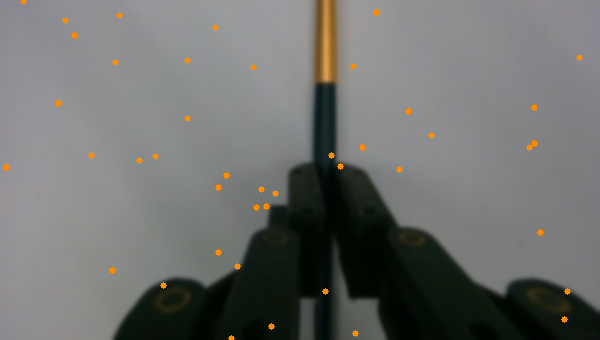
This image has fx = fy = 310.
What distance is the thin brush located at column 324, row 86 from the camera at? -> around 104 mm
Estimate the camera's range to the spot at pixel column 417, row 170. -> around 108 mm
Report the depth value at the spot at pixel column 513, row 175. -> around 107 mm
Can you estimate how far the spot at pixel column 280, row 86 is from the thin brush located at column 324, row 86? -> around 16 mm
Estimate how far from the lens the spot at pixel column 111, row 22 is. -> around 113 mm
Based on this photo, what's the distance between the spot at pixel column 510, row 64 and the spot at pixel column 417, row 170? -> around 50 mm
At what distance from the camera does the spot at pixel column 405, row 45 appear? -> around 109 mm
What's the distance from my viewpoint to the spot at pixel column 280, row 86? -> around 110 mm
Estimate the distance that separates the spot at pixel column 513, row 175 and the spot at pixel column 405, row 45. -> around 60 mm
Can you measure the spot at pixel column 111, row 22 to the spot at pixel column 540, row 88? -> around 156 mm
